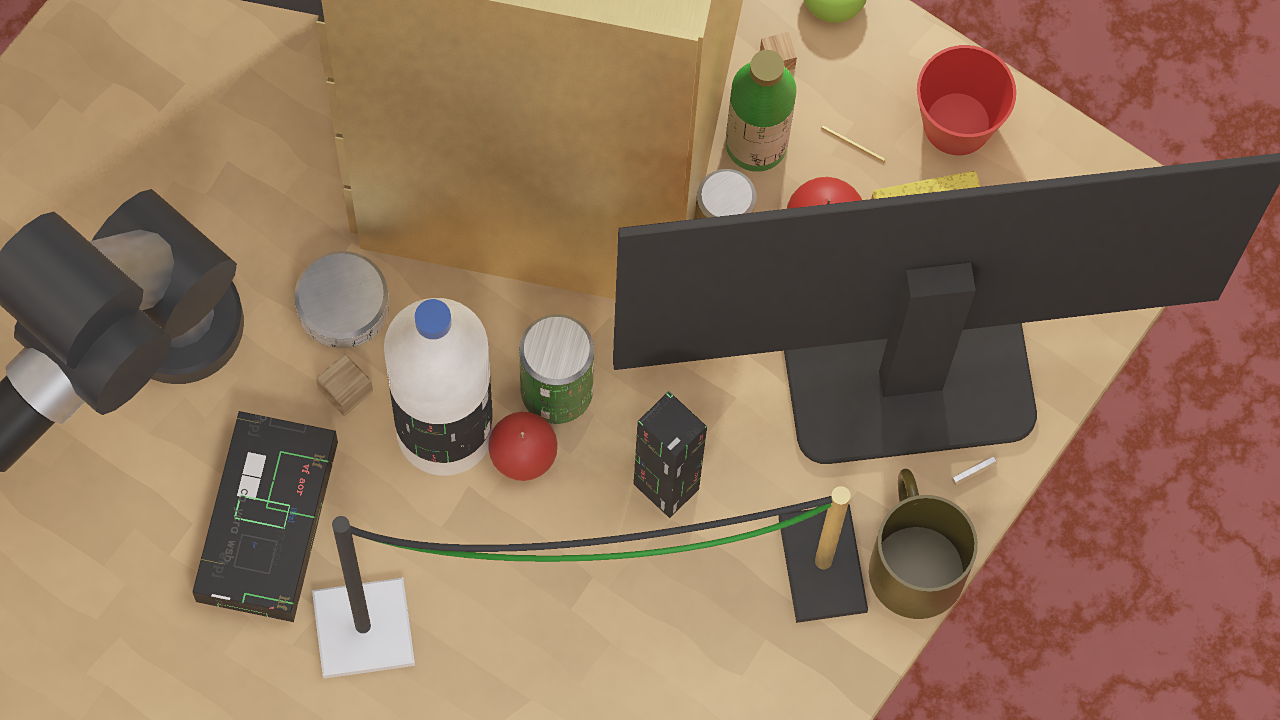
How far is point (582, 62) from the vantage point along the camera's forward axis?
2732 millimetres

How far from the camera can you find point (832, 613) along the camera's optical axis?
10.265 feet

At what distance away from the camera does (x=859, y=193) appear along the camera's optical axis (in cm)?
327.2

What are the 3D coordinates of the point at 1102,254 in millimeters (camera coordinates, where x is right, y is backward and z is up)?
(392, -2982, 89)

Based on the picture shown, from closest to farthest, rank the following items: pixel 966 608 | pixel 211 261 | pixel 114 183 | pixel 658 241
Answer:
pixel 658 241 < pixel 211 261 < pixel 114 183 < pixel 966 608

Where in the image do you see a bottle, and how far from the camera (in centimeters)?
(760, 112), 315.1 centimeters

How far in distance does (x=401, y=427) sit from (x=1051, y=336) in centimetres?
60.9

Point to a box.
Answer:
[265, 516]

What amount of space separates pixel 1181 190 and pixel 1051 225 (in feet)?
0.37

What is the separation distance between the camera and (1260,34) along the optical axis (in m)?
4.34

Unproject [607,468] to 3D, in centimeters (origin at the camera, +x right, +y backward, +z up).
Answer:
(-2.9, -318.2, -9.8)

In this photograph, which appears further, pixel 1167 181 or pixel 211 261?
pixel 211 261

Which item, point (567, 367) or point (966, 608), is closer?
point (567, 367)

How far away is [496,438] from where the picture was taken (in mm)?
3138

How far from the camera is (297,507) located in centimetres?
312.7

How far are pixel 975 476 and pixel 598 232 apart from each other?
0.42m

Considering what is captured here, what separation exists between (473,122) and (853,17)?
56.5cm

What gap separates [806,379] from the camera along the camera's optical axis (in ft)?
10.51

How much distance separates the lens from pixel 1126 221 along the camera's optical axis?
2910 mm
